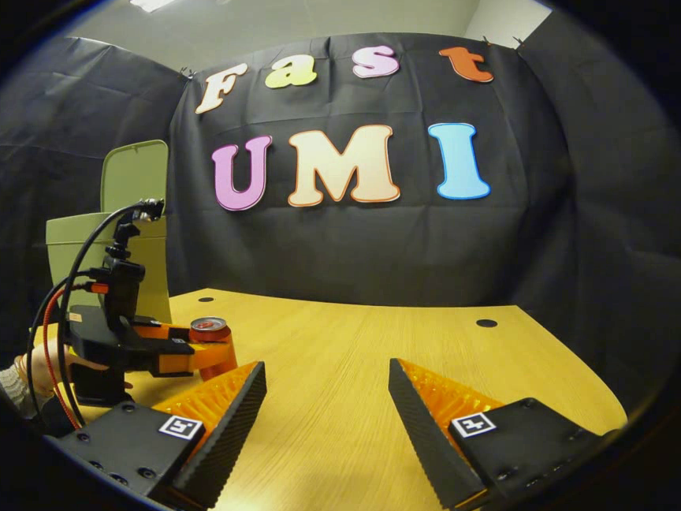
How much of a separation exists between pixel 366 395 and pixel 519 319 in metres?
0.50

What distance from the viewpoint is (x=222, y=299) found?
800mm

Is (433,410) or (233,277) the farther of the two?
(233,277)

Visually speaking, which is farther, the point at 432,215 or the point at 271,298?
the point at 271,298

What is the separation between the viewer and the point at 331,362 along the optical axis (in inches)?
15.54

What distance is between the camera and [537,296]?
0.63 meters

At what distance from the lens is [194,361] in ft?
0.75

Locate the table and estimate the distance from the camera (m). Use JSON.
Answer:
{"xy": [376, 371], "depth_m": 0.359}

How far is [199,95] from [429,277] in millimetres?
1402

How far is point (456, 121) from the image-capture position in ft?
2.12

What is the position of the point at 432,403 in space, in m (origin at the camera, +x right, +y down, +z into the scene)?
(0.043, 0.074, 0.093)

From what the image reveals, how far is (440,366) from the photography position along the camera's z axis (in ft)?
1.19

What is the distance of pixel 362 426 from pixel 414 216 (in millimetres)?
622

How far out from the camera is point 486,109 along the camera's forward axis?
610 millimetres

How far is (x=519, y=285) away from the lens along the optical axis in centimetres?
64.3

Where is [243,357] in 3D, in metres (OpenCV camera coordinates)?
(-0.166, 0.199, 0.393)

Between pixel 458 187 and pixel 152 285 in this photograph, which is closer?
pixel 152 285

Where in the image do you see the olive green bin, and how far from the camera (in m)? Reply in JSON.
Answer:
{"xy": [154, 257], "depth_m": 0.357}

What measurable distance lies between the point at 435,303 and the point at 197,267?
93.0 centimetres
